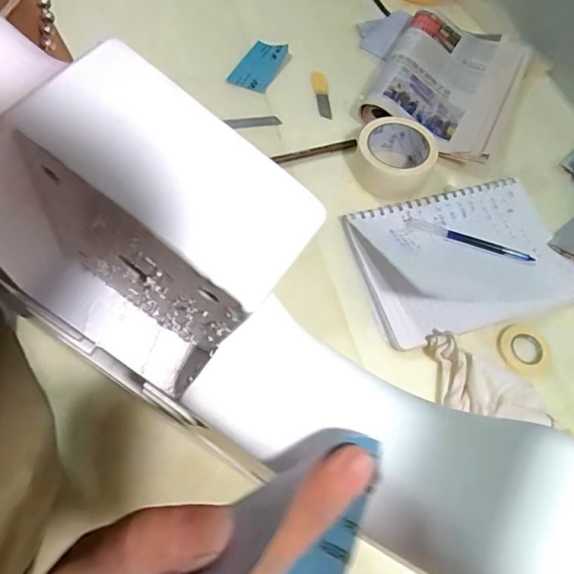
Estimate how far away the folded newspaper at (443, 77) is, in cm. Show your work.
Opposite edges: (382, 57), (509, 111)
Physical size ≈ 20.6 cm
Size in pixels = sqrt((509 - 382)^2 + (111 - 57)^2) = 138 px
Focal length ≈ 470 px
Depth = focal length * physical size / size in pixels = 470 * 20.6 / 138 = 70.2 cm
